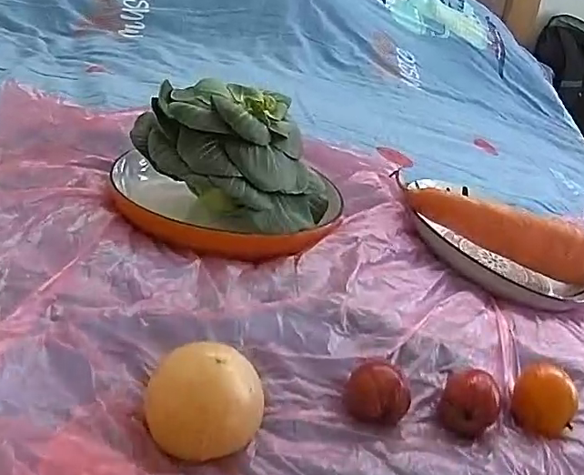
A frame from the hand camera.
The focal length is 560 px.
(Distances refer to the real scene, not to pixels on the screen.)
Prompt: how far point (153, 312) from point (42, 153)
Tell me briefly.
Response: Around 0.220 m, point to point.

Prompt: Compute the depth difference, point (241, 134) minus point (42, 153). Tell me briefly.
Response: -0.059 m, approximately.

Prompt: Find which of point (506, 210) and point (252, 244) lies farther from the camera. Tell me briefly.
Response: Point (506, 210) is the more distant one.

